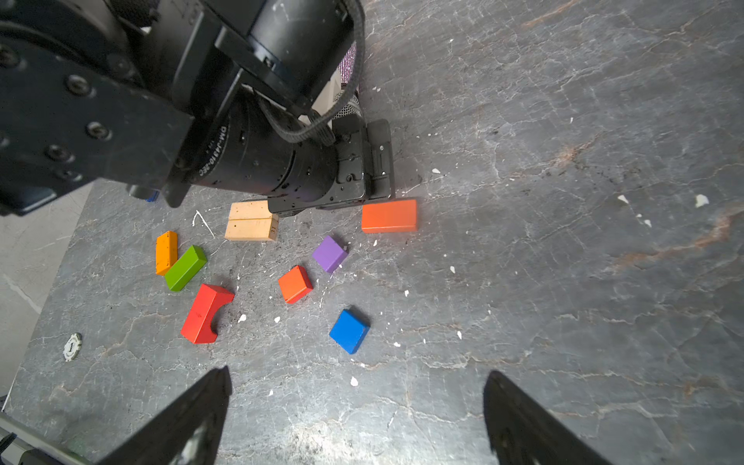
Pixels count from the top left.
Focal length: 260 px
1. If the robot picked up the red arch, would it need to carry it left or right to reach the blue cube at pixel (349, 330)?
Right.
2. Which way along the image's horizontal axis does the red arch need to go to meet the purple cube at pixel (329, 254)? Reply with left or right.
Right.
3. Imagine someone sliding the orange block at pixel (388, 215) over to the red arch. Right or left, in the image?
Left.
